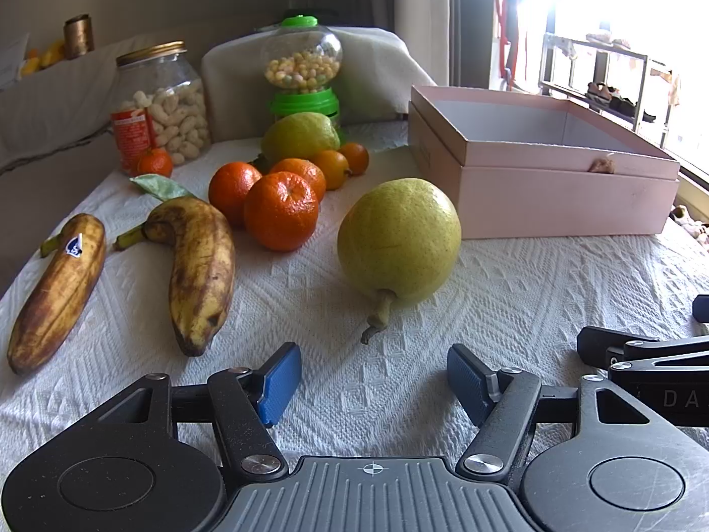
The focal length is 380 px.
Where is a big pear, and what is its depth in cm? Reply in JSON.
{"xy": [399, 242], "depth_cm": 16.4}
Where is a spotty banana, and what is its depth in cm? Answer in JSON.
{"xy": [201, 265], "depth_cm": 17.6}
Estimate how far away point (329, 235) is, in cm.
25.4
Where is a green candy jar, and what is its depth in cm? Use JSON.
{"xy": [303, 66], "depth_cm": 34.8}
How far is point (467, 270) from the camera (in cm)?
22.1
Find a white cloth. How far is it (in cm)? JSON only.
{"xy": [497, 293], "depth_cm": 20.4}
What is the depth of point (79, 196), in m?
0.52
